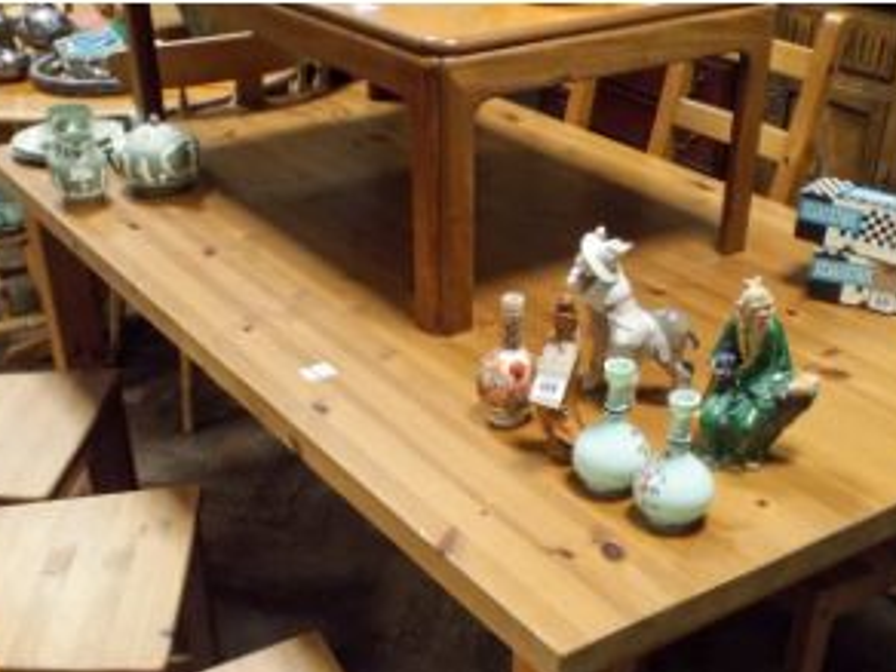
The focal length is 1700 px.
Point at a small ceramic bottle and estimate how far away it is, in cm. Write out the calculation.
Position in the image: (676, 477)
Edge pixels: (670, 532), (688, 391)
Size in the image = sqrt((688 - 670)^2 + (532 - 391)^2) = 142 px
Actual size: about 18.6 cm
Depth = focal length * actual size / size in the image = 1700 * 18.6 / 142 = 222.7 cm
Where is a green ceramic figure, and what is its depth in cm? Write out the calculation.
Position in the image: (753, 385)
Edge pixels: (741, 464), (759, 280)
Size in the image = sqrt((759 - 741)^2 + (464 - 280)^2) = 185 px
Actual size: about 25.4 cm
Depth = focal length * actual size / size in the image = 1700 * 25.4 / 185 = 233.4 cm
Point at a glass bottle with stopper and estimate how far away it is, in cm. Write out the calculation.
Position in the image: (560, 382)
Edge pixels: (556, 458), (563, 296)
Size in the image = sqrt((563 - 556)^2 + (458 - 296)^2) = 162 px
Actual size: about 22.7 cm
Depth = focal length * actual size / size in the image = 1700 * 22.7 / 162 = 238.2 cm
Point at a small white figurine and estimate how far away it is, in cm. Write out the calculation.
Position in the image: (624, 314)
Edge pixels: (581, 240), (676, 385)
Size in the image = sqrt((676 - 581)^2 + (385 - 240)^2) = 173 px
Actual size: about 25.0 cm
Depth = focal length * actual size / size in the image = 1700 * 25.0 / 173 = 245.7 cm
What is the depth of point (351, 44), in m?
2.662
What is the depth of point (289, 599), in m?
3.818
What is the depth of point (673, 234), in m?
3.098
